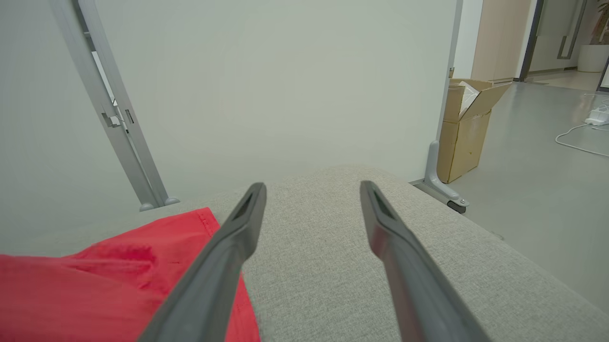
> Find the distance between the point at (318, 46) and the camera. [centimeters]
Approximately 64.2 centimeters.
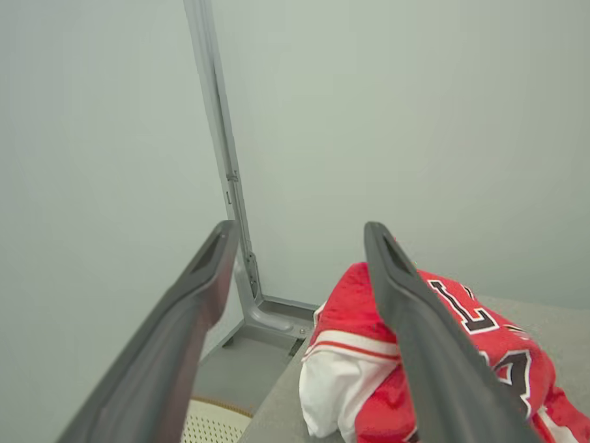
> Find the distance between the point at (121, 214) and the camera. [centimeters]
Approximately 60.4 centimeters.
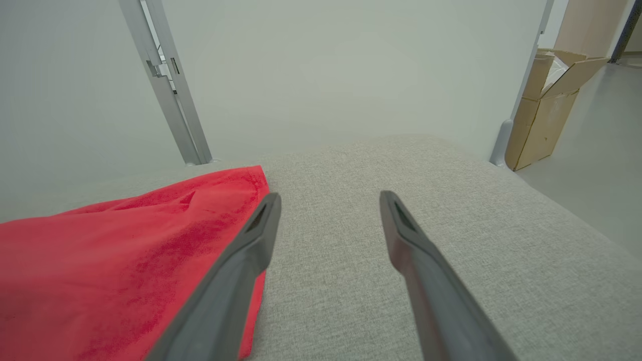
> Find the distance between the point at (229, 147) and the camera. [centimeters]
Approximately 67.9 centimeters.
